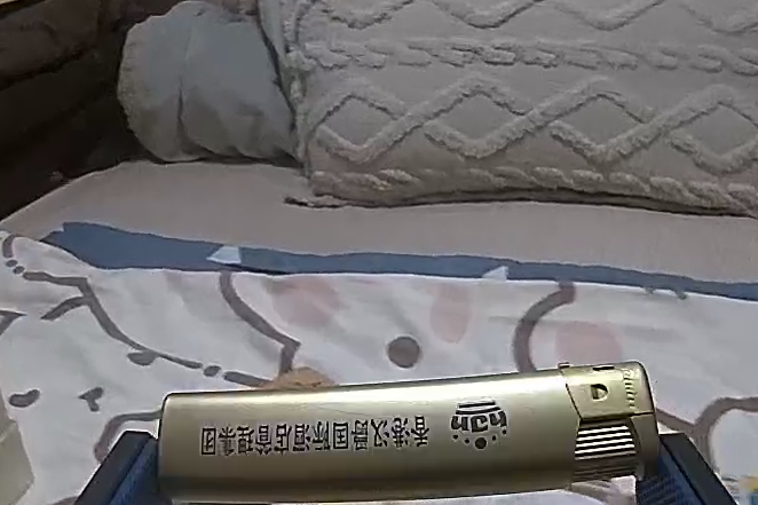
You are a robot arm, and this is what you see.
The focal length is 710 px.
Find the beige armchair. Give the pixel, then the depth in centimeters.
not in this picture
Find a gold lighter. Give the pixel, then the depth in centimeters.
[408, 435], 10.6 centimeters
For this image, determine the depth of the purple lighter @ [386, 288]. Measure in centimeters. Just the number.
no purple lighter visible
